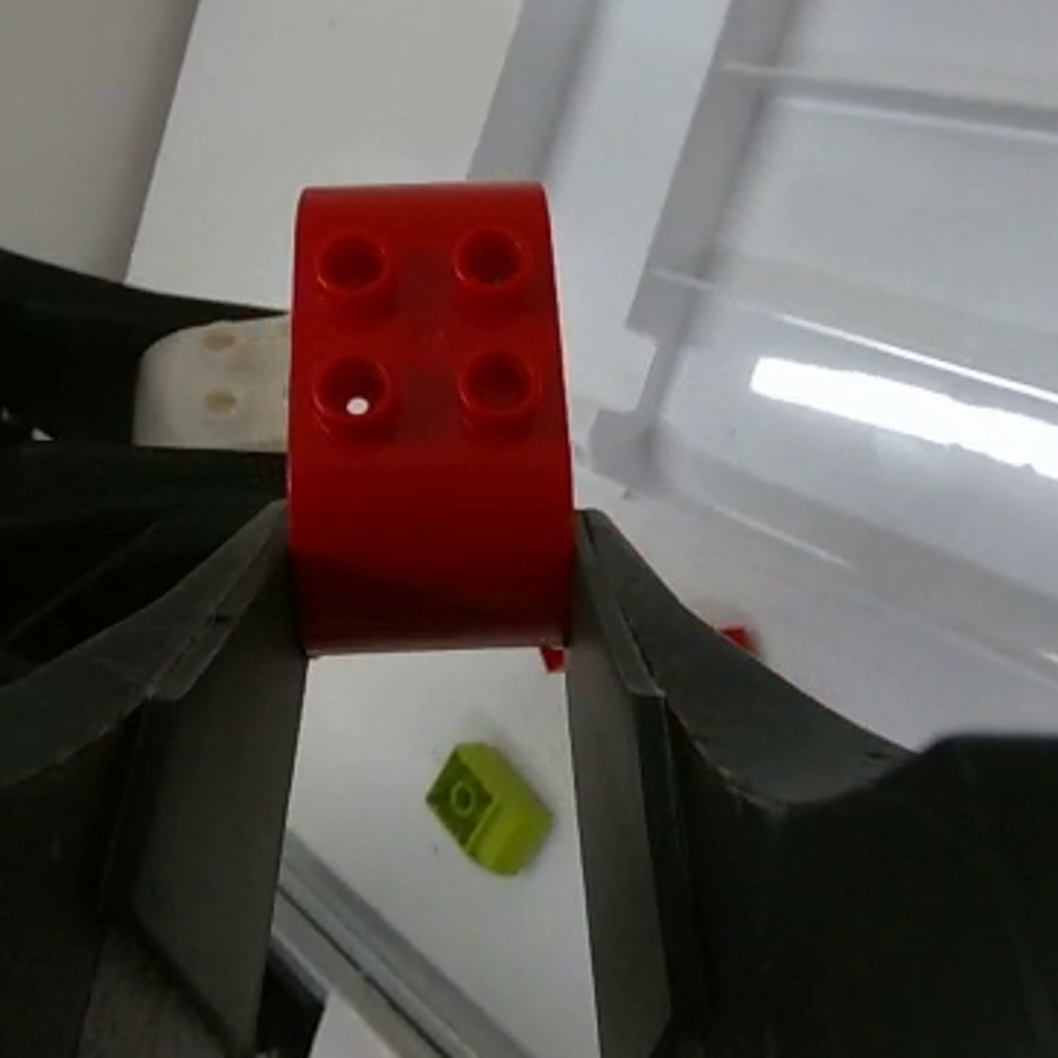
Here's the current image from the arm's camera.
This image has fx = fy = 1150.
The answer for where the lime green brick at pixel <494, 814> is vertically in the image relative to the white plastic tray at pixel <966, 284> is down.
The direction the white plastic tray at pixel <966, 284> must move sideways to be horizontally centred in the image is left.
Against the white plastic tray at pixel <966, 284>, in depth from the camera, the red square plastic brick at pixel <429, 400> is closer.
In this shot, the vertical image direction of the lime green brick at pixel <494, 814> with respect to the red square plastic brick at pixel <429, 400> is down.
For the red square plastic brick at pixel <429, 400> to get to the white plastic tray at pixel <966, 284>, it must be dragged across the image to the right.
